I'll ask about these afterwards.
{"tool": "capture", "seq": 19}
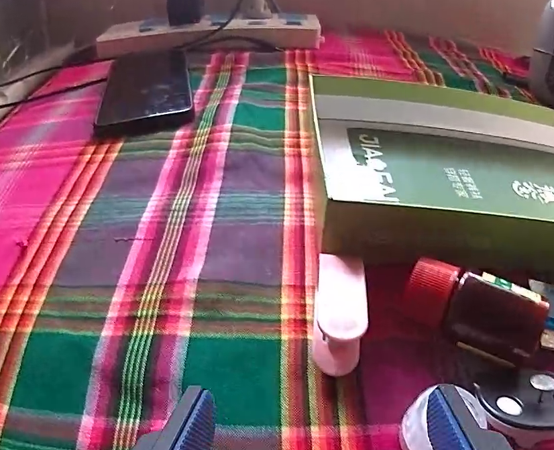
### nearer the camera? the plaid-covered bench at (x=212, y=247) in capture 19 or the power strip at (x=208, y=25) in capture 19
The plaid-covered bench.

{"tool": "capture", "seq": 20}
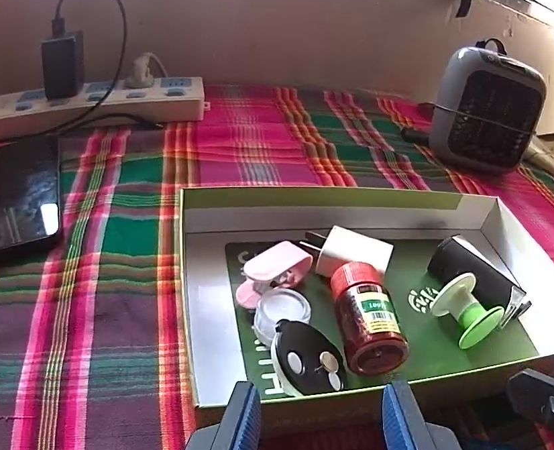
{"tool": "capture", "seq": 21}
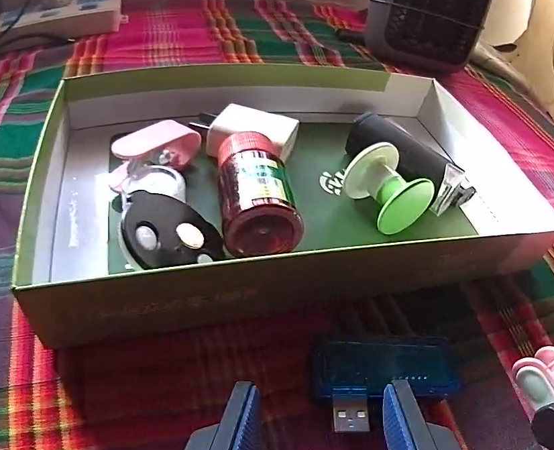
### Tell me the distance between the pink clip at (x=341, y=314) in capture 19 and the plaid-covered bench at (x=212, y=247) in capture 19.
About 7.9 centimetres.

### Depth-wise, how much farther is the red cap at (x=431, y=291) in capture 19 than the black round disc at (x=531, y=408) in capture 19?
About 3.3 centimetres.

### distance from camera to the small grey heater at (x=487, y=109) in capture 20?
About 37.3 centimetres.

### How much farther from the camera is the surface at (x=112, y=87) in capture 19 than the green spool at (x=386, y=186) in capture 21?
13.9 centimetres.

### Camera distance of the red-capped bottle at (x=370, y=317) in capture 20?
About 18.5 centimetres.

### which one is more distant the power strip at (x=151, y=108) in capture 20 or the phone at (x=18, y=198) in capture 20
The power strip.

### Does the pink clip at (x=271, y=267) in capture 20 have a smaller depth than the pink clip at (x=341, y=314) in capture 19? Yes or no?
No.

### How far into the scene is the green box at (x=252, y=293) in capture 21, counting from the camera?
About 13.8 centimetres.

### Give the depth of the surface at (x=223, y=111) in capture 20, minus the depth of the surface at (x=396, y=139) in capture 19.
16.8 centimetres.

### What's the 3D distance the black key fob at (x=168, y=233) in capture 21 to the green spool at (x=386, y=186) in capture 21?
About 9.8 centimetres.

